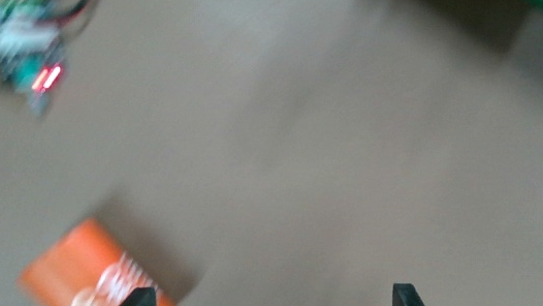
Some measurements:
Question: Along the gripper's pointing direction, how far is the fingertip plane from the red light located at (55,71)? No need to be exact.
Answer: 0.08 meters

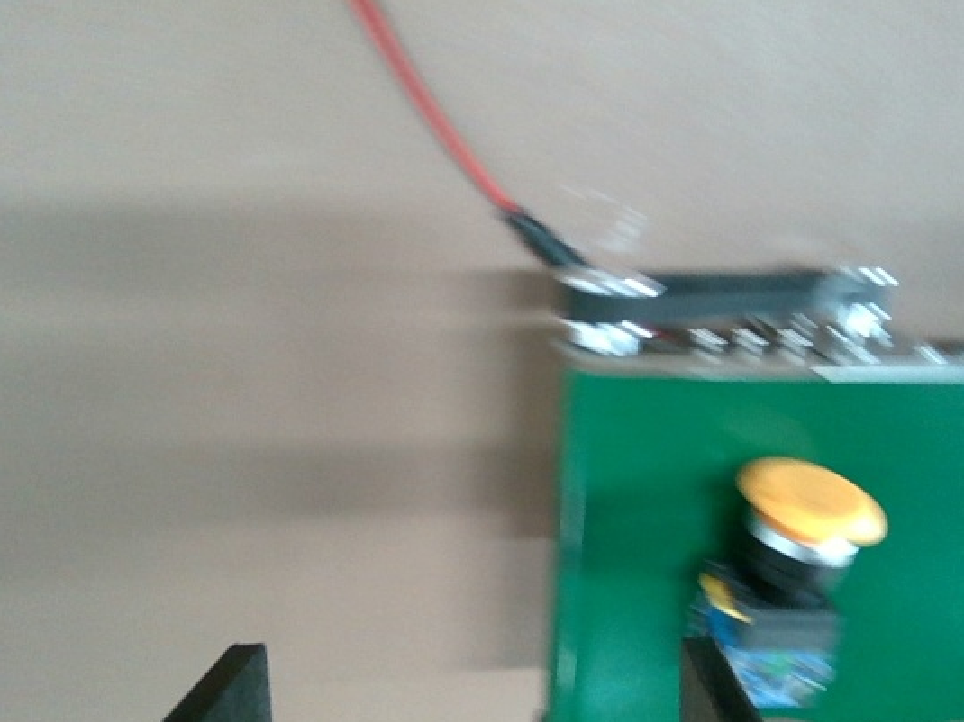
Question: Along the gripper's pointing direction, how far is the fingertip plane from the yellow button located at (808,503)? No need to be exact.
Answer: 0.06 meters

